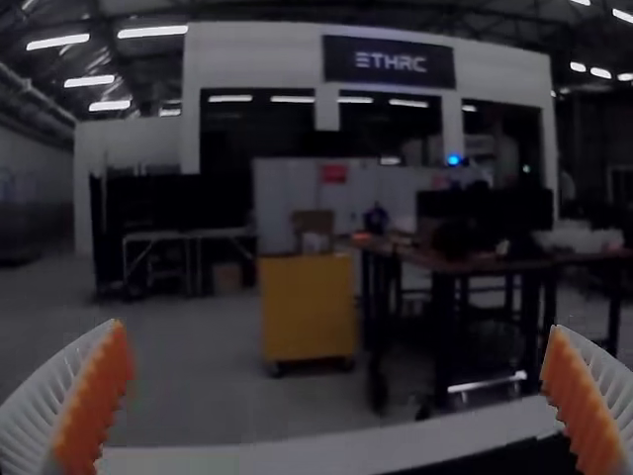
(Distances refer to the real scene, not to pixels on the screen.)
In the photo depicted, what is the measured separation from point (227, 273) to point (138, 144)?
8.431ft

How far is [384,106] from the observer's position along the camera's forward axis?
22.971ft

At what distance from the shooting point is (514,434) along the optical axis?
1.11 meters

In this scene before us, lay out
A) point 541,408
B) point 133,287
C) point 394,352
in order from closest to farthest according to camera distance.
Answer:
point 541,408, point 394,352, point 133,287

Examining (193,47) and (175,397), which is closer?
(175,397)

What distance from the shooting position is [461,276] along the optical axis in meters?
3.12

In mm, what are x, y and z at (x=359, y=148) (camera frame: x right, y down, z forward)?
(235, -1265, 6948)

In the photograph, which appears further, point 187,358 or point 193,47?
point 193,47

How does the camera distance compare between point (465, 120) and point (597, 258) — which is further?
point (465, 120)

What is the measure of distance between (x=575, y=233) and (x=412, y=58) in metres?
4.60

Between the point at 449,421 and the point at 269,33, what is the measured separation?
639.4cm

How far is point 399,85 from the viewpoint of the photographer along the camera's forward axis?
23.102 ft

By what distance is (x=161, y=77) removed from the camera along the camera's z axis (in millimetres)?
7915

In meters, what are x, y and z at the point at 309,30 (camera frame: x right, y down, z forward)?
(-0.426, -2.876, 6.727)

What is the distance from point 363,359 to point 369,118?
12.114 ft

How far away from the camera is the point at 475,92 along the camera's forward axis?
7283 millimetres

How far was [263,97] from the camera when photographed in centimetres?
666.4

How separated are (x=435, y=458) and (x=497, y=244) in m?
2.39

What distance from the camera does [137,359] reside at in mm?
4051

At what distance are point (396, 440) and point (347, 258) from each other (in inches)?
109.20

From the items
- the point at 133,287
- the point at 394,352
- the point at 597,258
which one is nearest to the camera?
the point at 597,258

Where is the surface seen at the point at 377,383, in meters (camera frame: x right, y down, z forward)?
(0.252, 0.947, 3.713)

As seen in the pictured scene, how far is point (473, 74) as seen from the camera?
725.3 centimetres
